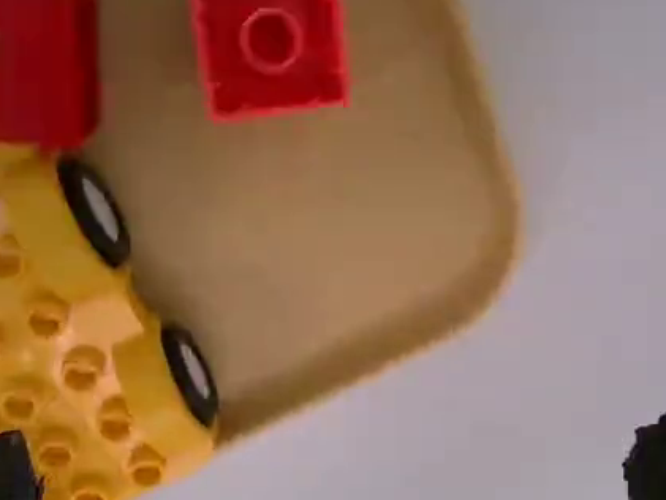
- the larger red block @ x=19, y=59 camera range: 12.2 centimeters
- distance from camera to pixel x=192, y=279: 16.8 centimeters
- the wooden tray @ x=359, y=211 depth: 17.2 centimeters
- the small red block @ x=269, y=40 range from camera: 13.4 centimeters
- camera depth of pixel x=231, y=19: 13.1 centimeters
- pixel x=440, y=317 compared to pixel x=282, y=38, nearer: Pixel x=282, y=38
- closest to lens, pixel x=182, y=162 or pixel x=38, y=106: Pixel x=38, y=106
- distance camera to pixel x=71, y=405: 15.0 centimeters
